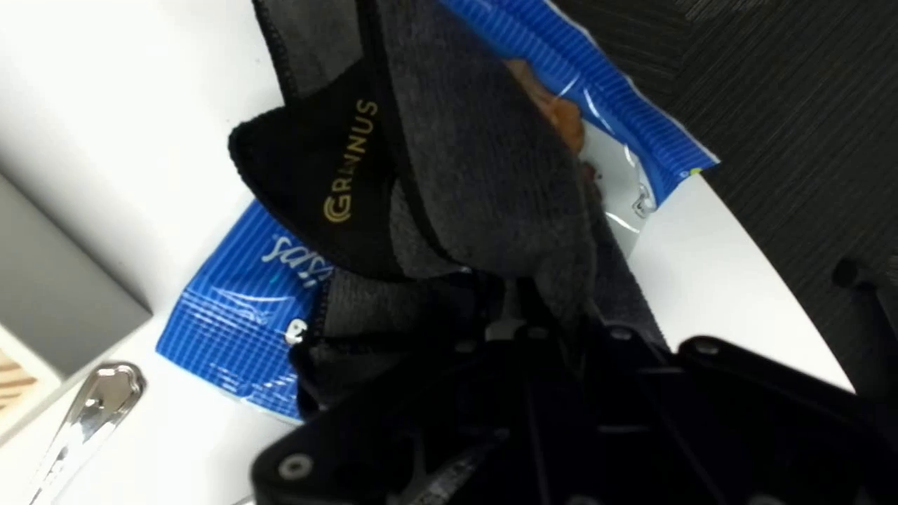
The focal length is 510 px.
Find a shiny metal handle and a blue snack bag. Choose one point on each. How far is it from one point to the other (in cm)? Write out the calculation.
Shiny metal handle: pixel (105, 392), depth ≈ 19.8 cm
Blue snack bag: pixel (259, 316), depth ≈ 18.4 cm
Offset in the image plane ≈ 7.1 cm
Depth offset = 19.8 - 18.4 = 1.4 cm
Straight-line distance = √(offset in the image plane² + depth offset²) = √(7.1² + 1.4²) = 7.2 cm
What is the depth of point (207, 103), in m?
0.188
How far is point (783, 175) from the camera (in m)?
1.103
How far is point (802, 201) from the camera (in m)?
1.122
